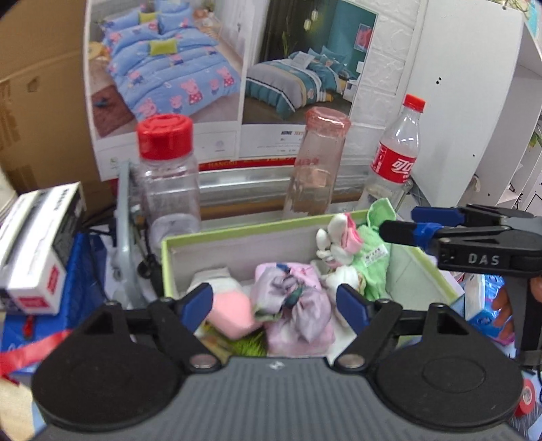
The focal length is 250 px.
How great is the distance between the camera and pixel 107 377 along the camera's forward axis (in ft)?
0.142

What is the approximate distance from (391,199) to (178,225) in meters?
0.316

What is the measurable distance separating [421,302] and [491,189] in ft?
1.718

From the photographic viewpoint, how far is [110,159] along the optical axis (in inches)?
10.87

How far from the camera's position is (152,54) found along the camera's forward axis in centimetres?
21.9

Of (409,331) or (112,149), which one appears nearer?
(409,331)

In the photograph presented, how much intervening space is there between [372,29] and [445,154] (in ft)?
0.818

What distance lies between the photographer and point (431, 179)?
15.95 inches

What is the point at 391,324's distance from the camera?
7.9 centimetres

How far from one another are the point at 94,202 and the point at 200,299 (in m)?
0.340

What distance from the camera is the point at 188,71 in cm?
25.5

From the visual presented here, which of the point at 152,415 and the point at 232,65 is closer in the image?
the point at 152,415

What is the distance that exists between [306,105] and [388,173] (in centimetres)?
16.4

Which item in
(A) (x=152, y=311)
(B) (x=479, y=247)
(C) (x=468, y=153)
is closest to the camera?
(A) (x=152, y=311)

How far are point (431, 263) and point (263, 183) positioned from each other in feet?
0.792

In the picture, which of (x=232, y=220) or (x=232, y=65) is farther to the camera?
(x=232, y=220)

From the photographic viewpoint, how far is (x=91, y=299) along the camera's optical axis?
0.214 m

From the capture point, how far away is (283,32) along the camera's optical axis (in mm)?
265

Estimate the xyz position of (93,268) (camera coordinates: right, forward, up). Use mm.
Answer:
(-221, 240, -51)

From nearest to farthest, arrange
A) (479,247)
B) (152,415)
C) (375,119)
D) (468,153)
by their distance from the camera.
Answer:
(152,415)
(479,247)
(468,153)
(375,119)

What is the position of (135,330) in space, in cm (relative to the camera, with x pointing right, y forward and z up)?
(-5.5, 8.0, -4.0)

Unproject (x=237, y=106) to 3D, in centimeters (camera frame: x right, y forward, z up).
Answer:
(-5.6, 31.6, 16.5)

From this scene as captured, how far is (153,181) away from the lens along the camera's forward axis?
0.726 feet
